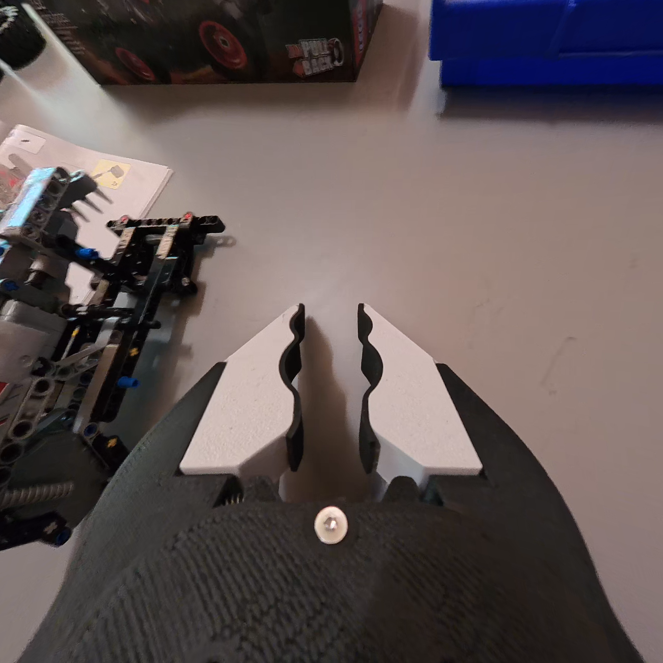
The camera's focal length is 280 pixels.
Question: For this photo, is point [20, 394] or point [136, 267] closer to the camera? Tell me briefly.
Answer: It's point [20, 394].

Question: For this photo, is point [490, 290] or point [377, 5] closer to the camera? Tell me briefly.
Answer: It's point [490, 290].

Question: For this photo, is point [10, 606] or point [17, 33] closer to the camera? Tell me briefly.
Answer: It's point [10, 606].

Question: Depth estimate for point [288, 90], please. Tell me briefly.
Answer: Roughly 8.7 inches from the viewpoint.

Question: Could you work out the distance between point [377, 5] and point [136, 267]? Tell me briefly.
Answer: It's about 10.6 inches.

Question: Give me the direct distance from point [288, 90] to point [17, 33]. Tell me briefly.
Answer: Somewhere around 13.1 inches.

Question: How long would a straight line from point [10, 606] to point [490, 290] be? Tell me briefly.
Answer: Around 11.8 inches.

